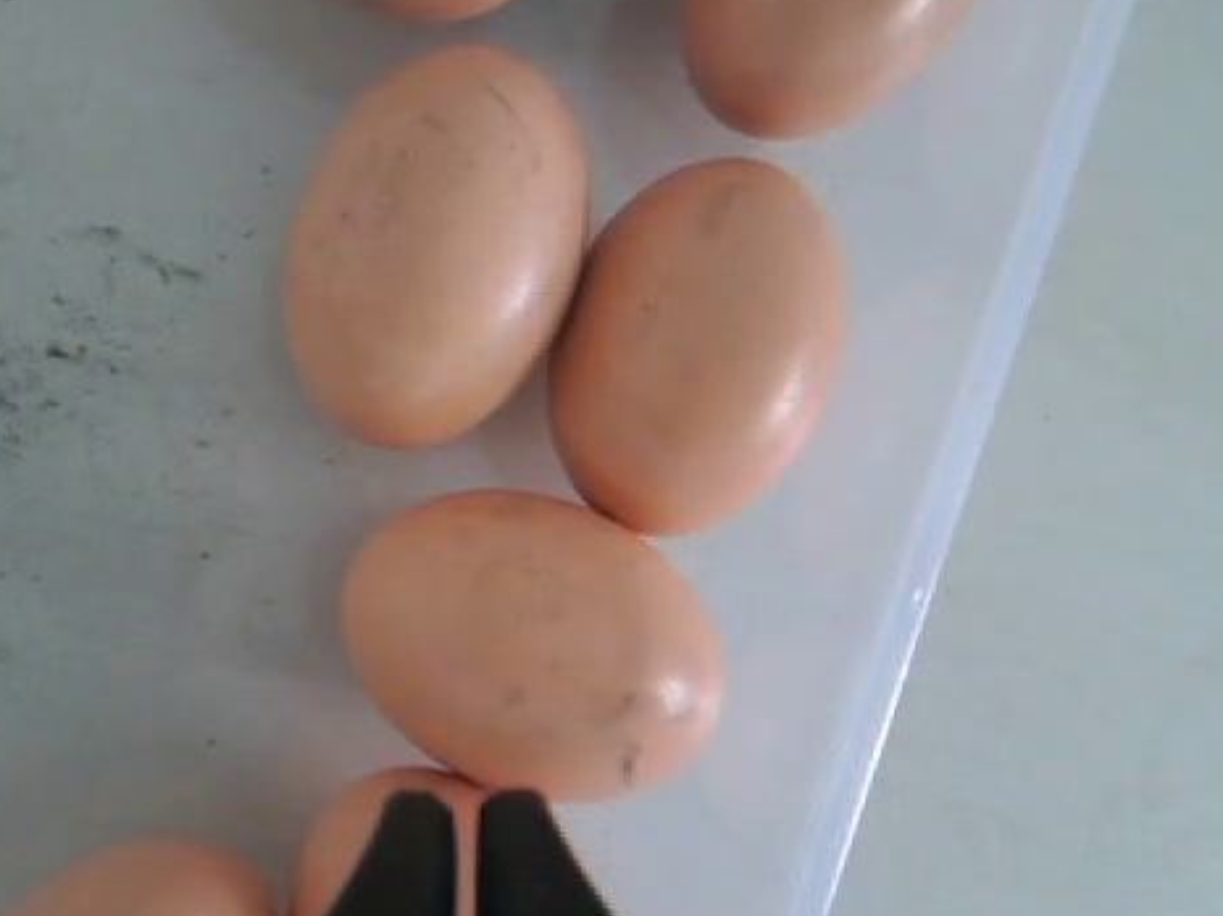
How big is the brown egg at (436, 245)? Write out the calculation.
True span ~ 5.6 cm
Edges: (357, 432), (516, 60)
Apparent span = sqrt((516 - 357)**2 + (432 - 60)**2) = 405 px
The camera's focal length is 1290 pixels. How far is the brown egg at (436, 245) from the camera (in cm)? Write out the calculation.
Distance = focal length * true span / apparent span = 1290 * 5.6 / 405 = 17.8 cm
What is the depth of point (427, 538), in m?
0.183
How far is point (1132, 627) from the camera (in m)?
0.242
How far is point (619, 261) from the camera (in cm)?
18.7
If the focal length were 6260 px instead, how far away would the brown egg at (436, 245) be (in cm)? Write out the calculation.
Distance = focal length * true span / apparent span = 6260 * 5.6 / 405 = 86.6 cm
